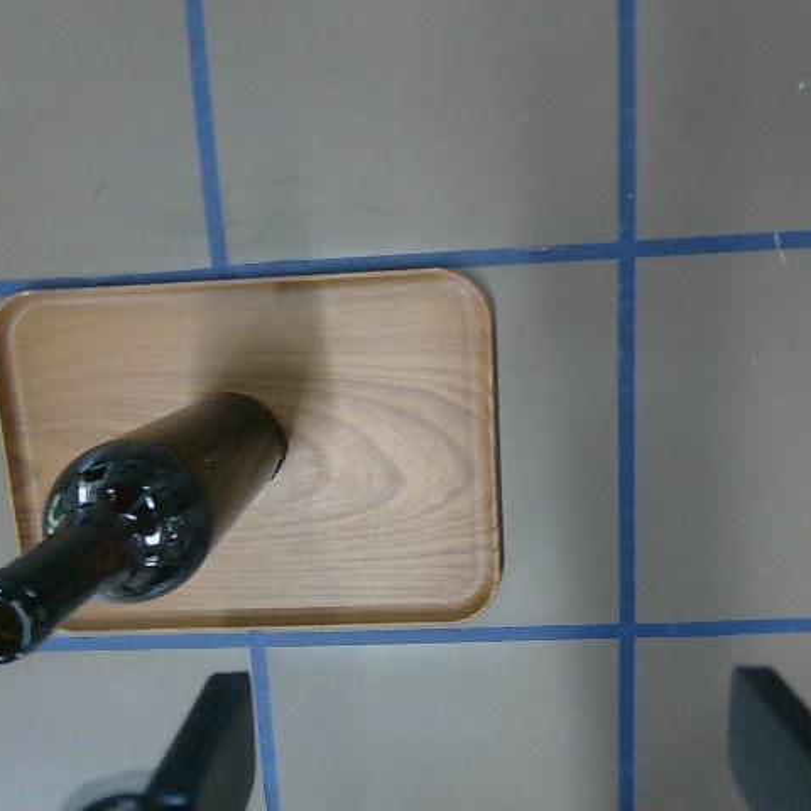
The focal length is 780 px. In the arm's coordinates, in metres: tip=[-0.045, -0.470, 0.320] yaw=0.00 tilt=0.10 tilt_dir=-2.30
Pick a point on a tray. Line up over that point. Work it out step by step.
Tray: at (374, 531)
Going straight down, the gripper lands at: (482, 406)
Gap right in the image: about -0.068 m
Gap up in the image: about -0.081 m
Image right, in the arm's axes = (cos(yaw), sin(yaw)) = (cos(0.00), sin(0.00)) = (1.000, 0.000)
Image up, in the arm's axes = (-sin(yaw), cos(yaw)) = (0.000, 1.000)
Move = gap right * image right + gap up * image up = -0.068 * (1.000, 0.000) + (-0.081) * (0.000, 1.000) = (-0.068, -0.081) m
New position = tip + move = (-0.045, -0.470) + (-0.068, -0.081) = (-0.113, -0.551) m
Length of the move = sqrt((-0.068)^2 + (-0.081)^2) = 0.106 m
Already lined up (within 0.02 m)? 0.106 >= 0.02, so no
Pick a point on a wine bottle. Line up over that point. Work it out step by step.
Wine bottle: at (137, 511)
Going straight down, the gripper lands at: (482, 406)
Gap right in the image: about -0.141 m
Gap up in the image: about -0.012 m
Image right, in the arm's axes = (cos(yaw), sin(yaw)) = (cos(0.00), sin(0.00)) = (1.000, 0.000)
Image up, in the arm's axes = (-sin(yaw), cos(yaw)) = (0.000, 1.000)
Move = gap right * image right + gap up * image up = -0.141 * (1.000, 0.000) + (-0.012) * (0.000, 1.000) = (-0.141, -0.012) m
New position = tip + move = (-0.045, -0.470) + (-0.141, -0.012) = (-0.186, -0.482) m
Length of the move = sqrt((-0.141)^2 + (-0.012)^2) = 0.142 m
Already lined up (within 0.02 m)? 0.142 >= 0.02, so no
